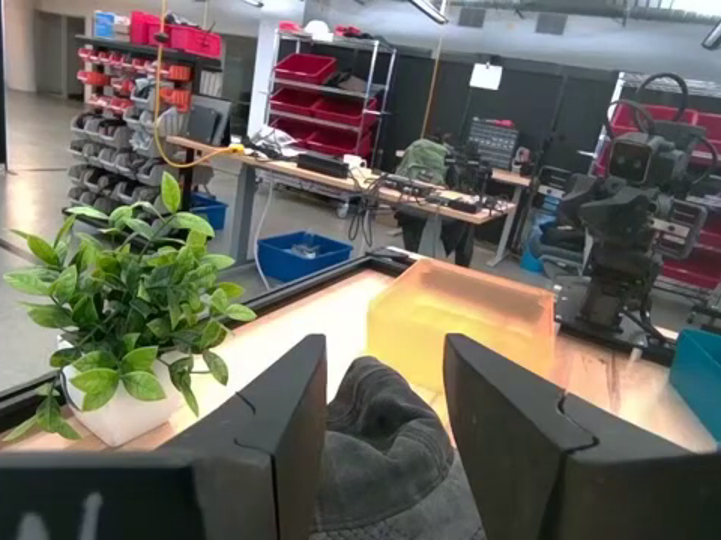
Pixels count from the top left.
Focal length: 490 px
How far is the spot at (564,414) away from the spot at (350,110)?
[A] 119.2 inches
[B] 368.9 inches
[C] 67.8 inches
[D] 209.7 inches
Answer: [D]
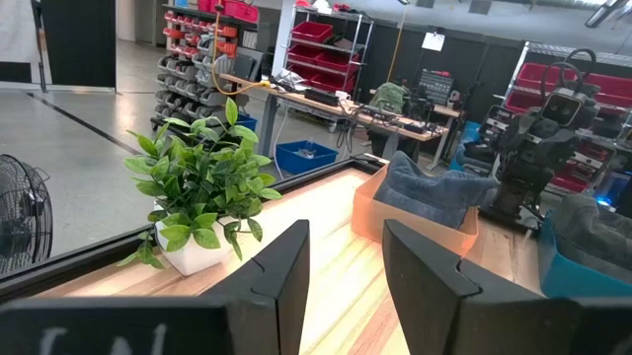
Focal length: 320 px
How far is the spot at (101,72) away from the spot at (279,41)?
[A] 94.7 inches
[B] 59.1 inches
Answer: [A]
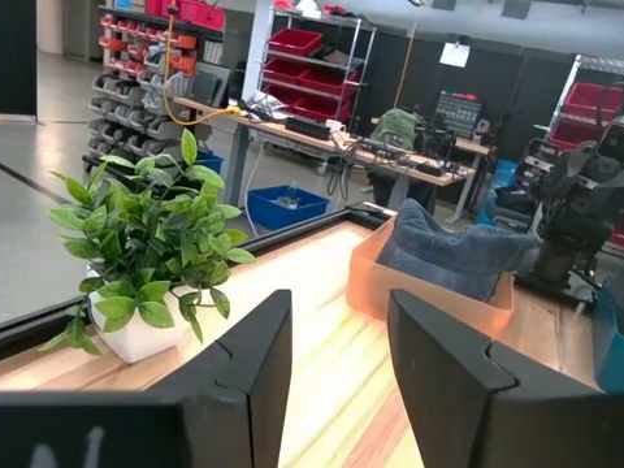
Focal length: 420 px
How far is the spot at (579,48) away from the spot at (347,92)?
[A] 94.1 inches
[B] 49.5 inches
Answer: [A]
